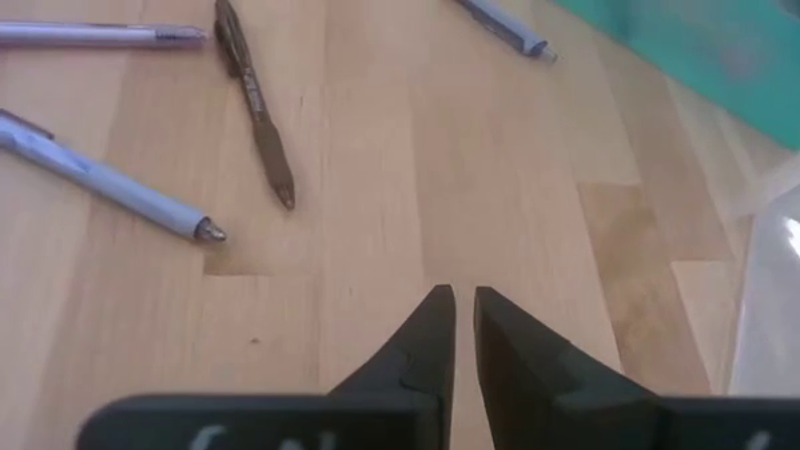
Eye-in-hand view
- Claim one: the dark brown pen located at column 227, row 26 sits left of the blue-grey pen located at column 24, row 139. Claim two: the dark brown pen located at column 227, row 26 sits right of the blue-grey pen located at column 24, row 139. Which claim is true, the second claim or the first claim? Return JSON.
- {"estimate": "the second claim"}
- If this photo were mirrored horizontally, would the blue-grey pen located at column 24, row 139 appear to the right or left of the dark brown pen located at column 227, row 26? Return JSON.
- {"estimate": "right"}
